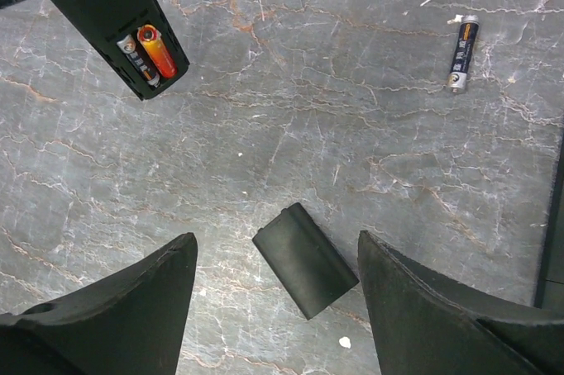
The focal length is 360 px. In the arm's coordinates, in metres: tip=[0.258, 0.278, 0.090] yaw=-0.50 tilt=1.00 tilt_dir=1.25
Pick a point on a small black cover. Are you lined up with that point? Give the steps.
Small black cover: at (308, 266)
Spot straight below the gripper: (308, 237)
Error right in the image ≈ 0.000 m
Error up in the image ≈ -0.017 m
Image right, in the arm's axes = (cos(yaw), sin(yaw)) = (cos(-0.50), sin(-0.50)) = (0.878, -0.479)
Image up, in the arm's axes = (-sin(yaw), cos(yaw)) = (0.479, 0.878)
Move = error right · image right + error up · image up = 0.000 · (0.878, -0.479) + (-0.017) · (0.479, 0.878) = (-0.008, -0.015) m
Target = tip + move = (0.258, 0.278) + (-0.008, -0.015) = (0.250, 0.263) m
Length of the move = √((-0.008)² + (-0.015)²) = 0.017 m
Lined up (within 0.02 m)? 0.017 < 0.02, so yes
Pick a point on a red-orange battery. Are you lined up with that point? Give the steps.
Red-orange battery: at (148, 33)
Spot straight below the gripper: (308, 237)
Error right in the image ≈ -0.071 m
Error up in the image ≈ 0.106 m
Image right, in the arm's axes = (cos(yaw), sin(yaw)) = (cos(-0.50), sin(-0.50)) = (0.878, -0.479)
Image up, in the arm's axes = (-sin(yaw), cos(yaw)) = (0.479, 0.878)
Move = error right · image right + error up · image up = -0.071 · (0.878, -0.479) + 0.106 · (0.479, 0.878) = (-0.012, 0.127) m
Target = tip + move = (0.258, 0.278) + (-0.012, 0.127) = (0.246, 0.405) m
Length of the move = √((-0.012)² + 0.127²) = 0.128 m
Lined up (within 0.02 m)? 0.128 ≥ 0.02, so no
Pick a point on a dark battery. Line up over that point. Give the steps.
Dark battery: at (470, 25)
Spot straight below the gripper: (308, 237)
Error right in the image ≈ 0.095 m
Error up in the image ≈ 0.119 m
Image right, in the arm's axes = (cos(yaw), sin(yaw)) = (cos(-0.50), sin(-0.50)) = (0.878, -0.479)
Image up, in the arm's axes = (-sin(yaw), cos(yaw)) = (0.479, 0.878)
Move = error right · image right + error up · image up = 0.095 · (0.878, -0.479) + 0.119 · (0.479, 0.878) = (0.140, 0.059) m
Target = tip + move = (0.258, 0.278) + (0.140, 0.059) = (0.398, 0.337) m
Length of the move = √(0.140² + 0.059²) = 0.152 m
Already lined up (within 0.02 m)? 0.152 ≥ 0.02, so no
